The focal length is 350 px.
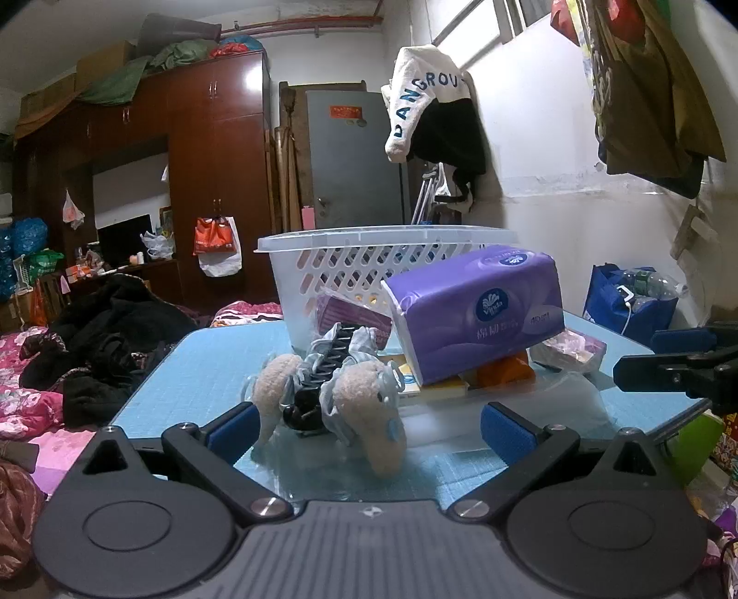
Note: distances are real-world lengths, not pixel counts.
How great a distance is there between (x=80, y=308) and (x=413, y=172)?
2552mm

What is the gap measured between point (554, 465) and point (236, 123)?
8.905 feet

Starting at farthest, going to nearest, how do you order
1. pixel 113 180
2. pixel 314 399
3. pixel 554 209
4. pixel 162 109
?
1. pixel 113 180
2. pixel 162 109
3. pixel 554 209
4. pixel 314 399

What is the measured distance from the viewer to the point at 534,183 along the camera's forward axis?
1.082 meters

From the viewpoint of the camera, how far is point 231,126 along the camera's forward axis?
2065 millimetres

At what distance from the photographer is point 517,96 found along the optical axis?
102.3cm

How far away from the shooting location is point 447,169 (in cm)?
143.4

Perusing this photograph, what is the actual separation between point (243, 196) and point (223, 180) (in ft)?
0.654

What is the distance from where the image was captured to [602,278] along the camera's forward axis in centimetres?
70.7

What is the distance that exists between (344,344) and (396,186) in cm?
279.9

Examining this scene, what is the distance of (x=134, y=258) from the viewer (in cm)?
229.2

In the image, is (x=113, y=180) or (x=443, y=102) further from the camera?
(x=113, y=180)

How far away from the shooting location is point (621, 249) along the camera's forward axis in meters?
0.744

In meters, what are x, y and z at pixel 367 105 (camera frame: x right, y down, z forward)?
(-0.011, -1.865, 2.463)

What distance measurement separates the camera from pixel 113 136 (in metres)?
1.856

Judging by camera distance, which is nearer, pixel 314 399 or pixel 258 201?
pixel 314 399

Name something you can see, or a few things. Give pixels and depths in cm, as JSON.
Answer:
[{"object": "plush toy", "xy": [369, 396], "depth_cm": 16.9}, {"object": "basket", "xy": [323, 258], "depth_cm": 33.5}]

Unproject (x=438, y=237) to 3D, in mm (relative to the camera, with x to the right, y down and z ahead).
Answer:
(67, -87, 323)
